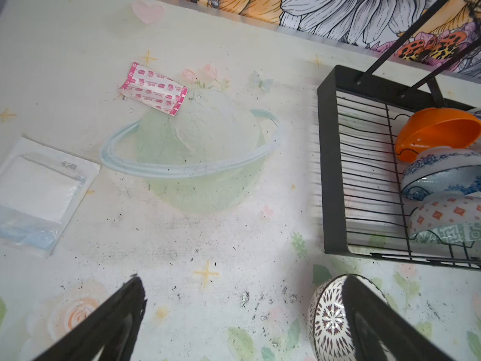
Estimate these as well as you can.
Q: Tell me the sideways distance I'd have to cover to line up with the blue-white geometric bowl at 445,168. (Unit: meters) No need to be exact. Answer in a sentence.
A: To line the gripper up with the blue-white geometric bowl at 445,168, it needs to move 0.29 meters right.
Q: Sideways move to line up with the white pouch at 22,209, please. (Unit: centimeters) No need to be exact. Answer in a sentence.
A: Seen from the wrist camera, the white pouch at 22,209 is offset from the fingertips by 26 centimeters left.
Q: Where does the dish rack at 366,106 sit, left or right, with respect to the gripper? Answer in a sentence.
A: The side of the gripper that the dish rack at 366,106 is on is the right.
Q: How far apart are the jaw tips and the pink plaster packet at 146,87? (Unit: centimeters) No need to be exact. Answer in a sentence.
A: The gap from the gripper tips to the pink plaster packet at 146,87 is around 32 centimeters.
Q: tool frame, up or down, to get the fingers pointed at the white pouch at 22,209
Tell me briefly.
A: You'd move down.
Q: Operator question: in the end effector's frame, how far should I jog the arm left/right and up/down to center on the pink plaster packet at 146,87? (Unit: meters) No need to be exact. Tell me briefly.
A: You'd move 0.15 meters left and 0.06 meters up.
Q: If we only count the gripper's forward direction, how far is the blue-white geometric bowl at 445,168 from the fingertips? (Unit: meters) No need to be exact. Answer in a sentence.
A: The forward offset of the blue-white geometric bowl at 445,168 from the gripper's fingertips along the gripper's pointing direction is 0.19 meters.
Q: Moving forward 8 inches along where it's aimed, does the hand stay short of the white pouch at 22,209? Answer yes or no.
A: no
